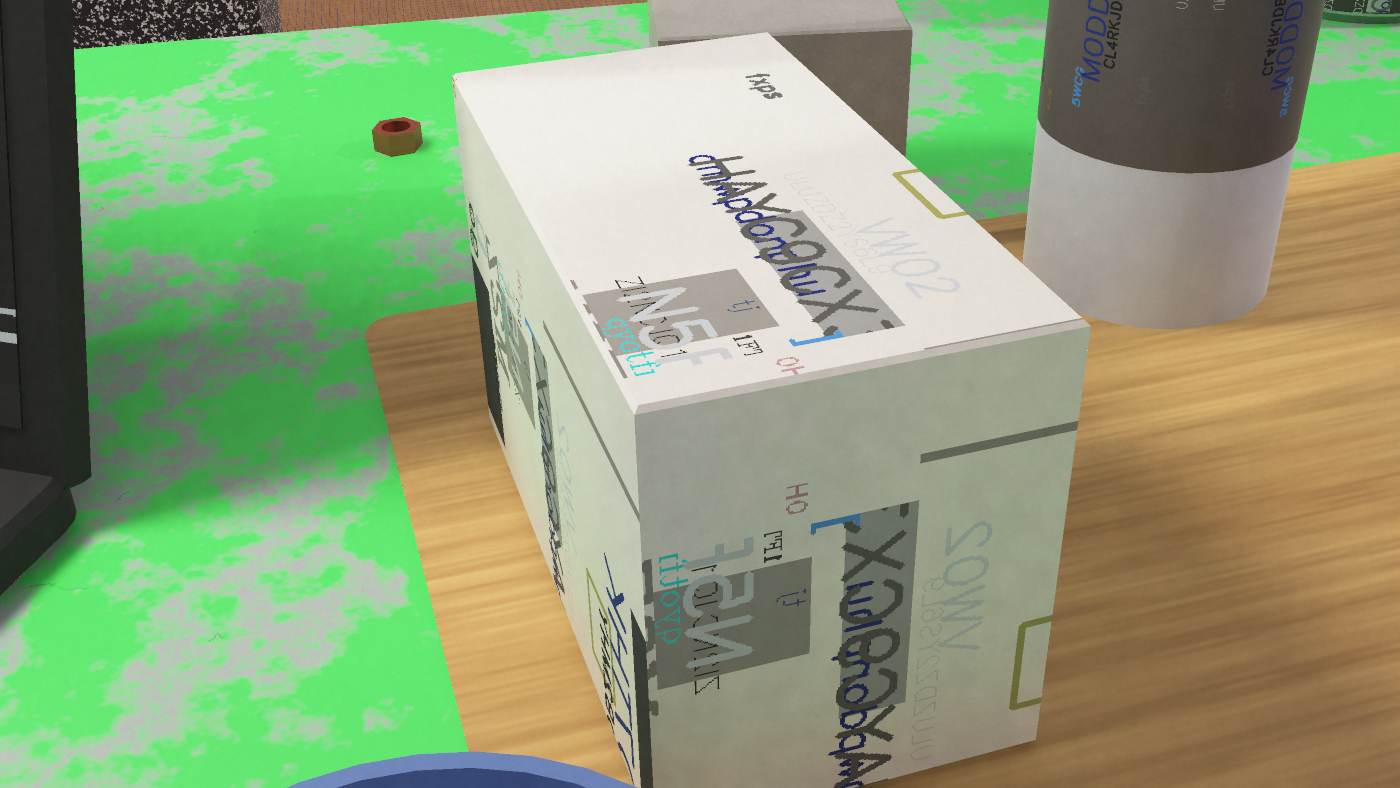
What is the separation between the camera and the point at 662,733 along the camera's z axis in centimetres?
22.4

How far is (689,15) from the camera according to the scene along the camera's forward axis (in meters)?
0.38

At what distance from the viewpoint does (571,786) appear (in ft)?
0.67

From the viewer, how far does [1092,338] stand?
362 millimetres

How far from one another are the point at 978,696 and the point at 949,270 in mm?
68

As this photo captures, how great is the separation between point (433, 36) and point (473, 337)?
21.8 cm

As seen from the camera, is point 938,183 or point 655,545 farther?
point 938,183

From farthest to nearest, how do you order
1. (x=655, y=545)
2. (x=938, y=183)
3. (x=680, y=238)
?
(x=938, y=183)
(x=680, y=238)
(x=655, y=545)

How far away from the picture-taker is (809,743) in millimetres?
235

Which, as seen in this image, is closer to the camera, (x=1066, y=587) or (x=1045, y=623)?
(x=1045, y=623)

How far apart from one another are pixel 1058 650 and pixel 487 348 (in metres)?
0.13

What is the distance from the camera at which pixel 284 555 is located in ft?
0.98

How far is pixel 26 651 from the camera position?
0.28 metres

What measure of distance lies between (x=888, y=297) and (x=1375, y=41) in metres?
0.39

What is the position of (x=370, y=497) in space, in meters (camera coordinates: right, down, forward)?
(-0.067, 0.021, 0.315)

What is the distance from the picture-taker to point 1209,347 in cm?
35.7

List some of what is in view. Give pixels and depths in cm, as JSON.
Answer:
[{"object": "box", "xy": [767, 415], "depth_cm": 20.1}]

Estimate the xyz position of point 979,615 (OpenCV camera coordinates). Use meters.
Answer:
(0.042, 0.033, 0.233)
